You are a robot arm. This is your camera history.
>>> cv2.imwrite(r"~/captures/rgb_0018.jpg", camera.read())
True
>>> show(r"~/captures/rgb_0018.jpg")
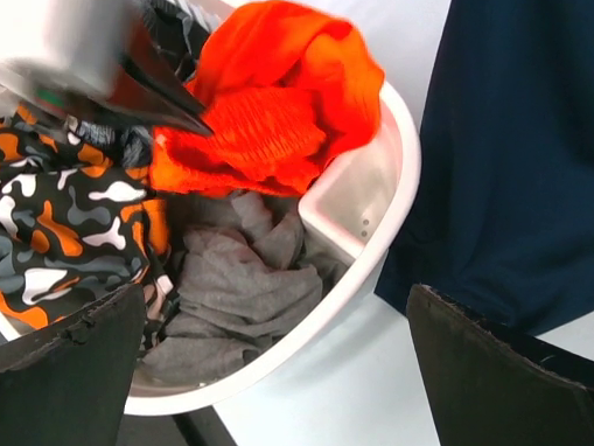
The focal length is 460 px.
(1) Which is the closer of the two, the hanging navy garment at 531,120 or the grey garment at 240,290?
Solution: The hanging navy garment
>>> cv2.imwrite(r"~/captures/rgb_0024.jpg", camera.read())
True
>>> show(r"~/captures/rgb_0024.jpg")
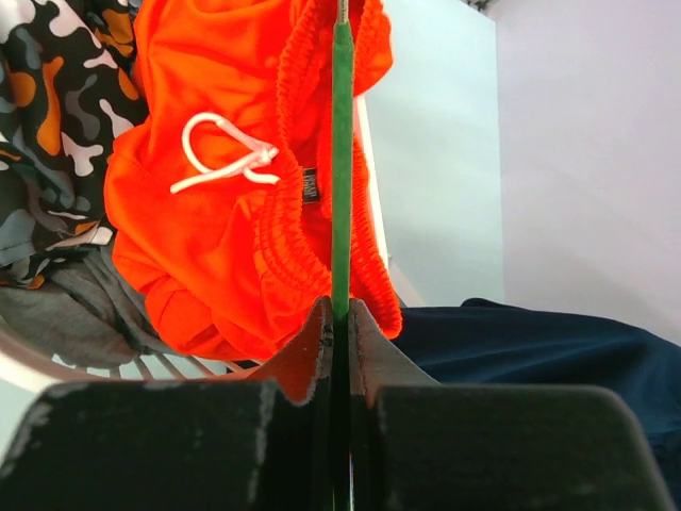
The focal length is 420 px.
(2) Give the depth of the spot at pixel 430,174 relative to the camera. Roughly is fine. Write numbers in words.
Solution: Sixty-five centimetres
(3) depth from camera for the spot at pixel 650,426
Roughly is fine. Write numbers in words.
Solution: Twenty-six centimetres
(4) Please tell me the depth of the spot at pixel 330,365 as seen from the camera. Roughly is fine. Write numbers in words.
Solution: Nine centimetres
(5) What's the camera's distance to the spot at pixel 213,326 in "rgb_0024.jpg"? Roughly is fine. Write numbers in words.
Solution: Thirty centimetres
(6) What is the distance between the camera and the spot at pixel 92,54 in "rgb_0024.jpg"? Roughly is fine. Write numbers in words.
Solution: Twenty-seven centimetres
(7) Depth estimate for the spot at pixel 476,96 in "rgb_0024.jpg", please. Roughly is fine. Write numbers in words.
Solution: Seventy-three centimetres
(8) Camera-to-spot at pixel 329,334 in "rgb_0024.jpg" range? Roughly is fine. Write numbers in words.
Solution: Eleven centimetres
